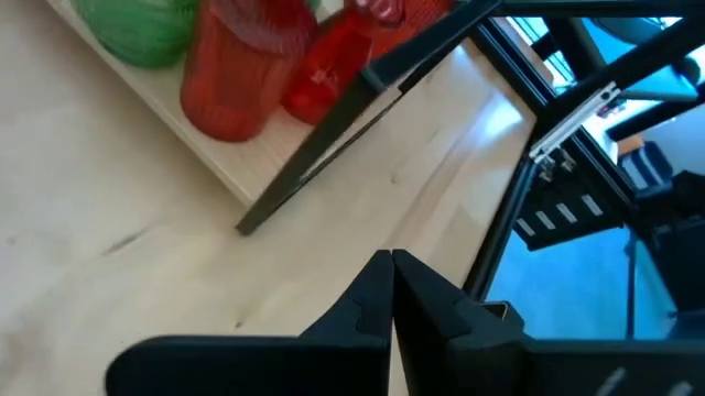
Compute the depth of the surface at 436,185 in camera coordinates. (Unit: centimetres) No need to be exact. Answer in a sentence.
The camera is separated from the surface at 436,185 by 40 centimetres.
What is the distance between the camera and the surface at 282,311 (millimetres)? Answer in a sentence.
From the lens, the surface at 282,311 is about 260 millimetres away.
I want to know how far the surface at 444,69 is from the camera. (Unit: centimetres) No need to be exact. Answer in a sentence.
Measured from the camera, the surface at 444,69 is 50 centimetres away.
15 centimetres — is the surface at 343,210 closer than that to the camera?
no
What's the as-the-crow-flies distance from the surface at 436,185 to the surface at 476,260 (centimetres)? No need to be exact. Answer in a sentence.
In the real scene, the surface at 436,185 and the surface at 476,260 are separated by 9 centimetres, point to point.
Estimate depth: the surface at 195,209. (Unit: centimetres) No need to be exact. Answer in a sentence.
The surface at 195,209 lies at roughly 25 centimetres from the camera.
